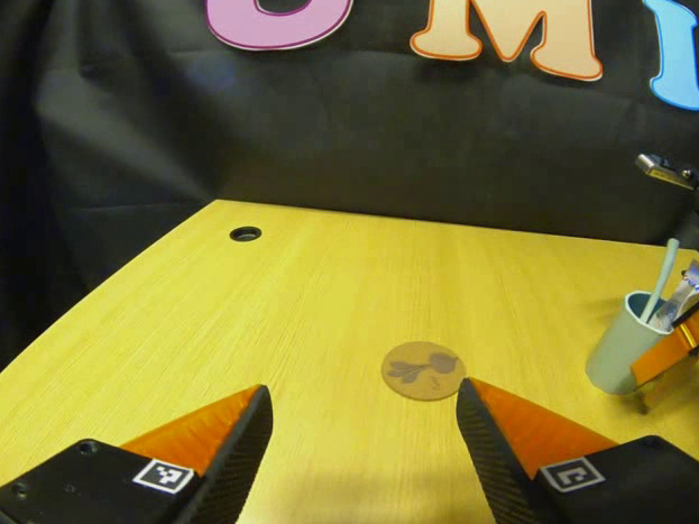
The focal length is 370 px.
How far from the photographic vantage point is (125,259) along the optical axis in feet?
2.25

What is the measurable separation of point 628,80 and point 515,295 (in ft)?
1.62

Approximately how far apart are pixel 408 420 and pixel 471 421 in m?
0.19

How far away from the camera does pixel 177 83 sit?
1.727 ft

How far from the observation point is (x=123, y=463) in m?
0.07

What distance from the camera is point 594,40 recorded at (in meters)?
0.39

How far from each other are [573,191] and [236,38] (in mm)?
681

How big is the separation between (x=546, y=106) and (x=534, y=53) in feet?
0.35

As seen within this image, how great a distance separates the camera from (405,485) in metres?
0.23

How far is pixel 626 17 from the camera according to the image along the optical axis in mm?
338

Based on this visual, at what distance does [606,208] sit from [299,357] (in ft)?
2.08

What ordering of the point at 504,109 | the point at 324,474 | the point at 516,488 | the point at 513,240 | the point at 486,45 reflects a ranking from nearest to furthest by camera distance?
the point at 516,488 < the point at 324,474 < the point at 486,45 < the point at 504,109 < the point at 513,240

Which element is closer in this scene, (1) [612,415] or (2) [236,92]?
(1) [612,415]

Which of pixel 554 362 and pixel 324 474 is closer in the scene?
pixel 324 474

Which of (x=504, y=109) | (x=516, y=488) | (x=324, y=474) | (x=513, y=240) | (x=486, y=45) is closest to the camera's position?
(x=516, y=488)

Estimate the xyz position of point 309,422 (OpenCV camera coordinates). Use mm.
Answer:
(-36, 158, 282)

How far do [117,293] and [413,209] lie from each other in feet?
1.70

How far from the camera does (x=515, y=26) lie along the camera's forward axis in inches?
16.19

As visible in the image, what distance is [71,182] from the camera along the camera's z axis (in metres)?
0.56

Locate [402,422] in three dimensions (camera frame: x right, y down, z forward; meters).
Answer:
(0.044, 0.161, 0.285)

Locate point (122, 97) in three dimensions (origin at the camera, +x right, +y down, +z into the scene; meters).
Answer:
(-0.442, -0.345, 0.518)

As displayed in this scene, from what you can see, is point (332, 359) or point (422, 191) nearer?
point (332, 359)

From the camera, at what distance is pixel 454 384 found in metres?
0.32
